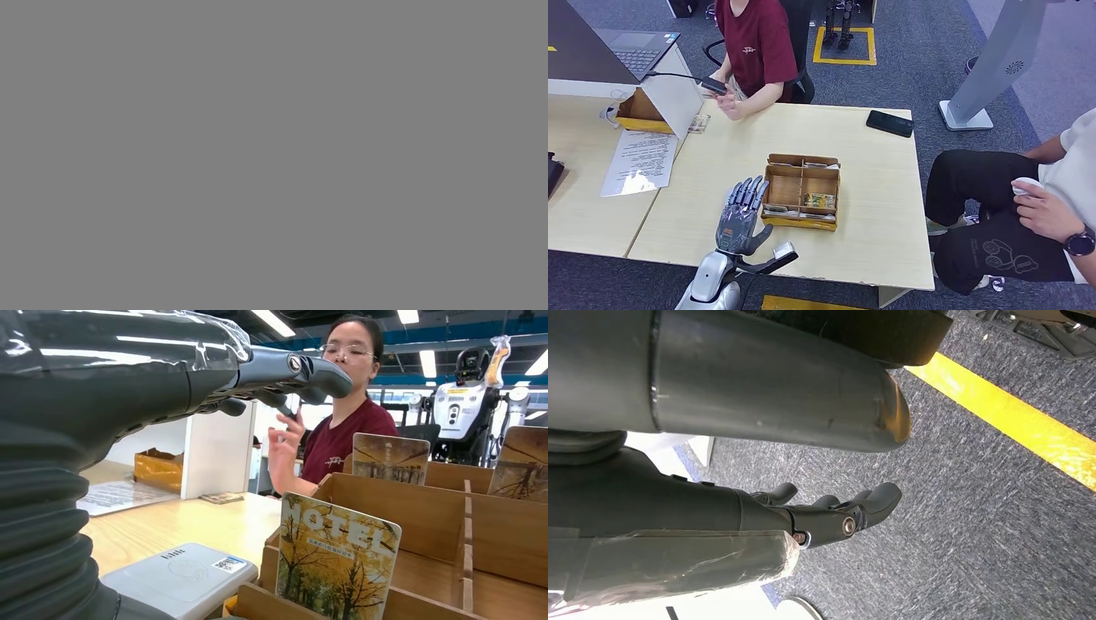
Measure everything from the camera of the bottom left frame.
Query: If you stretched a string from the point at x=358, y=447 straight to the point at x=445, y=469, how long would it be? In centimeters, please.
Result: 5.6
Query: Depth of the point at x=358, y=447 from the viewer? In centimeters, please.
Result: 17.7
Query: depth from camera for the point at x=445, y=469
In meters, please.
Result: 0.172
